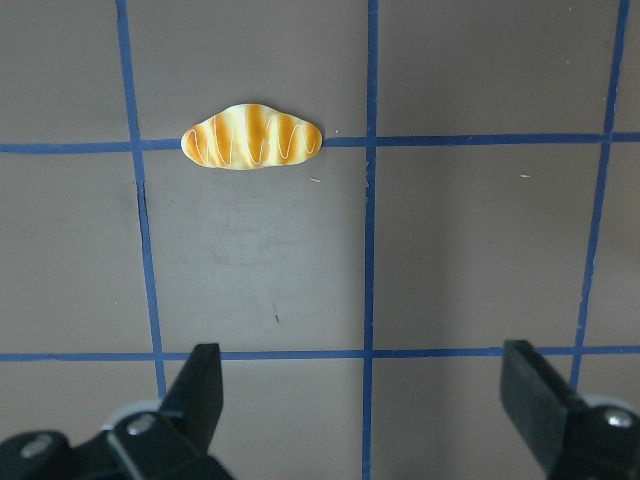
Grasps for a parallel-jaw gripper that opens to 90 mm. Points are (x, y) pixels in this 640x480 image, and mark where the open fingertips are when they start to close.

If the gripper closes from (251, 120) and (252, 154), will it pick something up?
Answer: No

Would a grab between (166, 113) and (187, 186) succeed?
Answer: No

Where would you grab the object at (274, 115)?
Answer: [[249, 94], [257, 177]]

